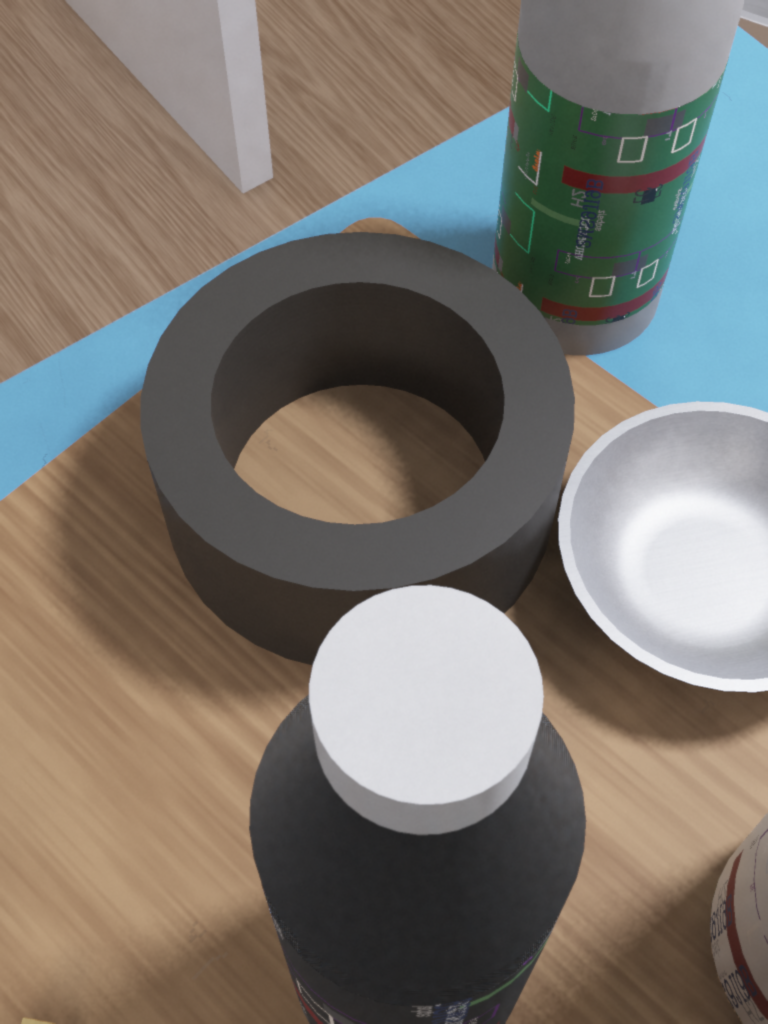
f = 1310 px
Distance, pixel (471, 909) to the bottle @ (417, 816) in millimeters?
32
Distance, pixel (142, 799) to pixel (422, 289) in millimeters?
154
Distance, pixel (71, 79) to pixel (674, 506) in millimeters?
1632
